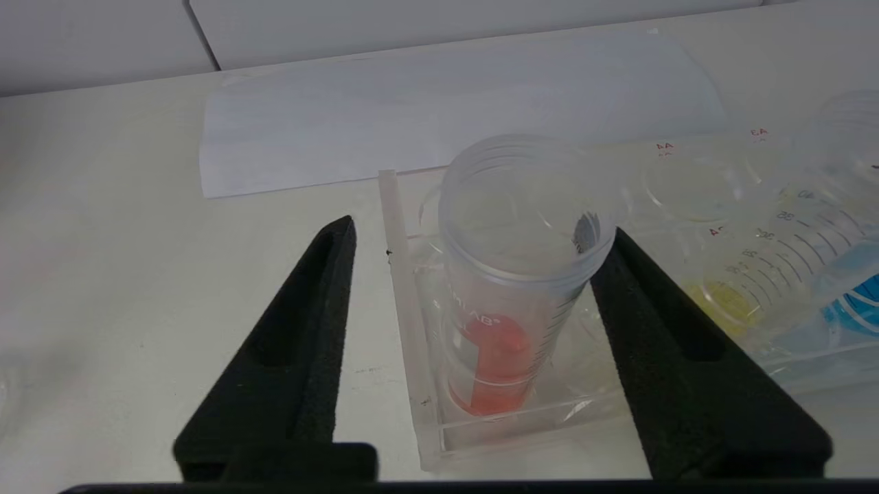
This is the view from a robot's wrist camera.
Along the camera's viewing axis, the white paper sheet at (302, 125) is 261 millimeters out.
